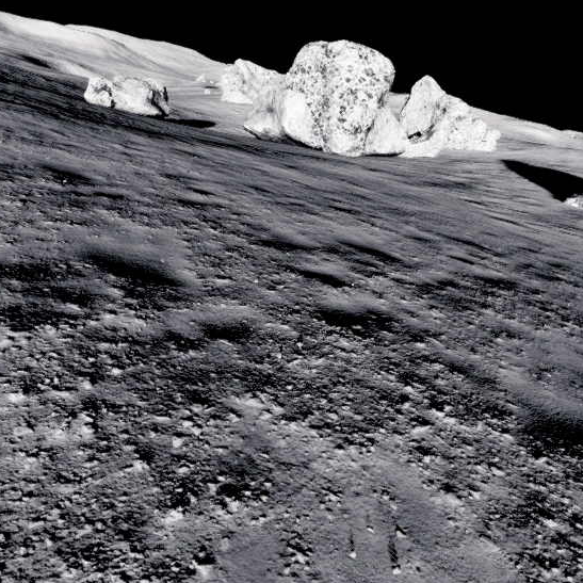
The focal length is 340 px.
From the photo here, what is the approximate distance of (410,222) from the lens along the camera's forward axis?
9587 millimetres

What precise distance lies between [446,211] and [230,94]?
217ft

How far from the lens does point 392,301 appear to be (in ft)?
15.0

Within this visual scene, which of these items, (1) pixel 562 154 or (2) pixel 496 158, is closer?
(2) pixel 496 158

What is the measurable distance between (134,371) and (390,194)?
12.8 meters

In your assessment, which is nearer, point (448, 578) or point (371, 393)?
point (448, 578)

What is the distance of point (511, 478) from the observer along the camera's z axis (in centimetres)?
232

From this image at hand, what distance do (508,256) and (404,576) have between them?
8.90 metres

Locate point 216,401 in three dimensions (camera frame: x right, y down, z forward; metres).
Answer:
(-0.51, 0.76, 2.35)

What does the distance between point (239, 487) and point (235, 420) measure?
46 cm

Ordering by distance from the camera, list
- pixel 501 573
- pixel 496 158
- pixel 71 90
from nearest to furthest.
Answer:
1. pixel 501 573
2. pixel 496 158
3. pixel 71 90

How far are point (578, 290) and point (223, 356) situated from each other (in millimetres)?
8151

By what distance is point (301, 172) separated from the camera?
13.5 metres

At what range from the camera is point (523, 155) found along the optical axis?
3549 cm

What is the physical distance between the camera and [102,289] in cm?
326

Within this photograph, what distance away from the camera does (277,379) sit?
2.68 metres

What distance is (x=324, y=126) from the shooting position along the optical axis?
25.9m

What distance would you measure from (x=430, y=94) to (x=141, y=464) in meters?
49.2

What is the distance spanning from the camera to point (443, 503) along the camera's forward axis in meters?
2.03

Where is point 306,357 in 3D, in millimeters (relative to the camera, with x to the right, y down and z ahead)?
(132, 587, 3020)

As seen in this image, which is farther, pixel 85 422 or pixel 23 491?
pixel 85 422

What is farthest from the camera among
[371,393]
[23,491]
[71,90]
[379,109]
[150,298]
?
[71,90]

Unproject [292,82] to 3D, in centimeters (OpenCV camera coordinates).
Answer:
(8, -1594, 2621)
